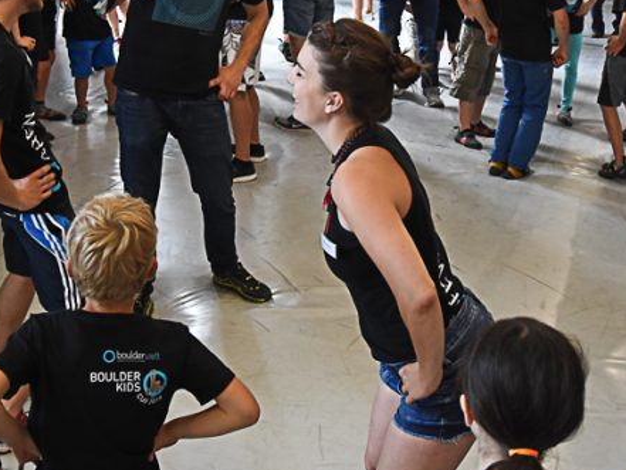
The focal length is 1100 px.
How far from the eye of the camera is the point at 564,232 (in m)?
5.37

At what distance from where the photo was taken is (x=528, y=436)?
167 centimetres

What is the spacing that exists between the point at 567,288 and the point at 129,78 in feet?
6.80

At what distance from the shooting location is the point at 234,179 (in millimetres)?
5797

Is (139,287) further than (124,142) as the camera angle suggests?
No

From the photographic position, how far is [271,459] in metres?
3.44

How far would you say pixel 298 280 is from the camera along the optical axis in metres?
4.70

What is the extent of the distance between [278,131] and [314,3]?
81cm

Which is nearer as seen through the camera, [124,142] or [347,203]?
[347,203]

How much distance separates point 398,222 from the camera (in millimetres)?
2215

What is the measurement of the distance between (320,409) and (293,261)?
1235 millimetres

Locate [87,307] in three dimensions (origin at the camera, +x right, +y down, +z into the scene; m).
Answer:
(-0.45, 0.14, 2.17)

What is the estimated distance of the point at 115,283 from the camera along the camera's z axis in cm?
211

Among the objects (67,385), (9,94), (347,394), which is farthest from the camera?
(347,394)

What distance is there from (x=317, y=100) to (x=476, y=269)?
2.64 meters

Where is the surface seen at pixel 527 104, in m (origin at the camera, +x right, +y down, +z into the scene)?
(1.15, -0.70, 5.85)

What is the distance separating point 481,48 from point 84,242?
4677mm

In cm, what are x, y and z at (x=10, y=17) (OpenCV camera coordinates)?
(-87, -62, 310)

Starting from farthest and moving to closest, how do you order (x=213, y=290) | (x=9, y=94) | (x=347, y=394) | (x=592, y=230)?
1. (x=592, y=230)
2. (x=213, y=290)
3. (x=347, y=394)
4. (x=9, y=94)

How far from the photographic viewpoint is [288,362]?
158 inches

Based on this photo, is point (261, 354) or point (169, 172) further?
point (169, 172)

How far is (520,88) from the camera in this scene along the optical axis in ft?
19.2

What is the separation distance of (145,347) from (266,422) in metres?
1.62
